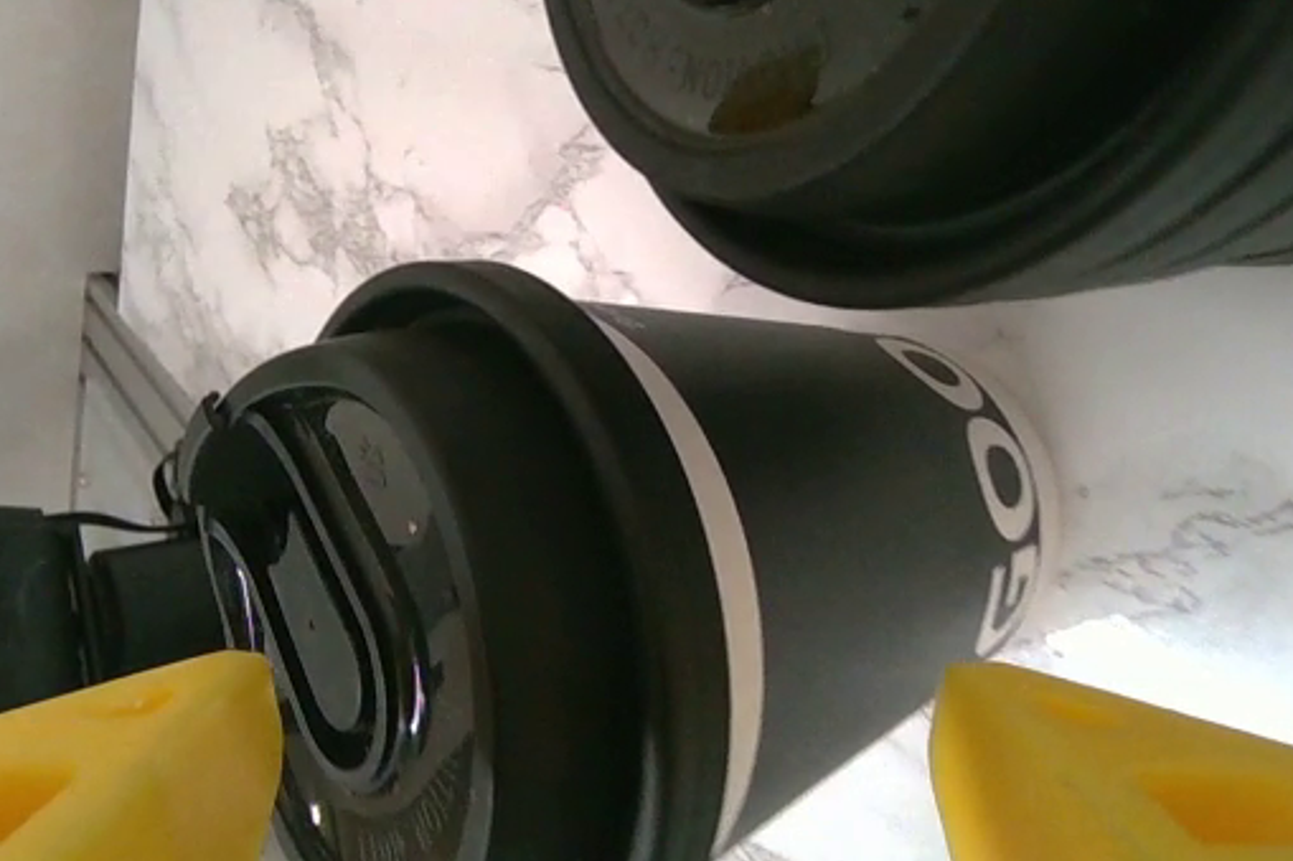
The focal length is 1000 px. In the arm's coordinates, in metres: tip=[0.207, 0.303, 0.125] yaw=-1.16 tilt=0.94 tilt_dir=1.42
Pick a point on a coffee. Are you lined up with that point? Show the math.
Coffee: at (803, 542)
Where the gripper would land, going straight down: (607, 705)
Gap right in the picture ≈ -0.001 m
Gap up in the picture ≈ 0.011 m
Picture right, in the arm's axes = (cos(yaw), sin(yaw)) = (cos(-1.16), sin(-1.16)) = (0.399, -0.917)
Picture up, in the arm's axes = (-sin(yaw), cos(yaw)) = (0.917, 0.399)
Move = gap right * picture right + gap up * picture up = -0.001 * (0.399, -0.917) + 0.011 * (0.917, 0.399) = (0.010, 0.005) m
Target = tip + move = (0.207, 0.303) + (0.010, 0.005) = (0.217, 0.308) m
Length of the move = sqrt(0.010^2 + 0.005^2) = 0.011 m
Lined up (within 0.02 m)? 0.011 < 0.02, so yes
